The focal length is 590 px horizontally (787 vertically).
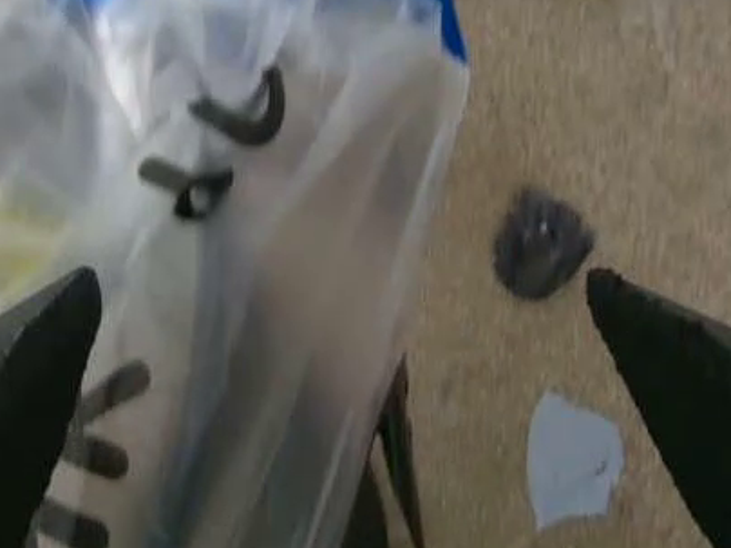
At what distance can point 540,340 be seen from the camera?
40.7 cm

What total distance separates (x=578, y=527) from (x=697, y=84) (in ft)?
0.808

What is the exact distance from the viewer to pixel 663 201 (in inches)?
16.50

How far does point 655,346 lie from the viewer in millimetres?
110

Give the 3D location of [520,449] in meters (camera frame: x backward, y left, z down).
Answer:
(-0.387, -0.095, 0.083)

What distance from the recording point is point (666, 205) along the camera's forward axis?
418mm

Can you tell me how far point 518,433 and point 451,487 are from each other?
5.0cm

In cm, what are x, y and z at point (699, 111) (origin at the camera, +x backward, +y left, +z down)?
(-43.4, -22.4, -8.3)

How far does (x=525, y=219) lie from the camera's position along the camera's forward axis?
43.7 cm

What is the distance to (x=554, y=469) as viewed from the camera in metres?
0.377

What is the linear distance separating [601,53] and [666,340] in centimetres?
40.4

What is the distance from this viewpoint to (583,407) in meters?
0.386

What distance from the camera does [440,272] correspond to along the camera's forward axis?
442mm

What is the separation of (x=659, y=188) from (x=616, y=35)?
0.103 metres

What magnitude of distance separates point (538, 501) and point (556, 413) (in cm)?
4.3

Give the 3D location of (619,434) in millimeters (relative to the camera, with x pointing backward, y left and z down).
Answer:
(-375, -150, 72)

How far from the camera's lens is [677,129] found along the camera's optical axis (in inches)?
17.07

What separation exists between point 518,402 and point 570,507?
0.056 meters
